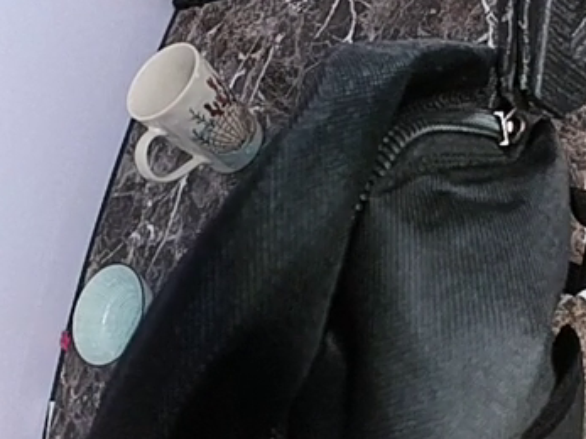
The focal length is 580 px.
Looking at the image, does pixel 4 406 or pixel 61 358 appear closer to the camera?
pixel 4 406

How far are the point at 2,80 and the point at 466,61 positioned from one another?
67.3 centimetres

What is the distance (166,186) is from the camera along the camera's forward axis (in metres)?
0.70

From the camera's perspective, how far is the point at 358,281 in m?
0.11

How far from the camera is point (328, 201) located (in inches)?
3.83

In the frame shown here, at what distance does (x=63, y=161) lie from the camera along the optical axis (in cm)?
73.2

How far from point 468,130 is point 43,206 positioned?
685mm

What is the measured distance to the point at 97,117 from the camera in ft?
2.56

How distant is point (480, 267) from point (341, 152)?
0.04 metres

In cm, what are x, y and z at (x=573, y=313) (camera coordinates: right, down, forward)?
(21.8, 7.2, 41.1)

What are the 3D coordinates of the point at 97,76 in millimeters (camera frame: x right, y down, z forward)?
(-279, -202, 775)

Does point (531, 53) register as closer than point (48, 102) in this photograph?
Yes

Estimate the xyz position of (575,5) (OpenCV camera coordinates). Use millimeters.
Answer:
(65, -52, 119)

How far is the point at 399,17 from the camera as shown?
0.63 m

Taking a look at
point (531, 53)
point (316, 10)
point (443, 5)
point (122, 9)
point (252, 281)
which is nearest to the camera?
point (252, 281)

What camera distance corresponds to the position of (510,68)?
5.03 inches

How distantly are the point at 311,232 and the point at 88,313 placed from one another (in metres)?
0.58

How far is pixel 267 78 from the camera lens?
0.69 metres

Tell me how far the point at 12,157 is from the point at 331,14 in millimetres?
431

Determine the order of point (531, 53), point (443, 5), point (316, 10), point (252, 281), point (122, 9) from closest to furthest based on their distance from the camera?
point (252, 281), point (531, 53), point (443, 5), point (316, 10), point (122, 9)

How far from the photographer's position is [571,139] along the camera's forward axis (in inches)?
18.45

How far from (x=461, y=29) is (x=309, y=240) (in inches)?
21.79
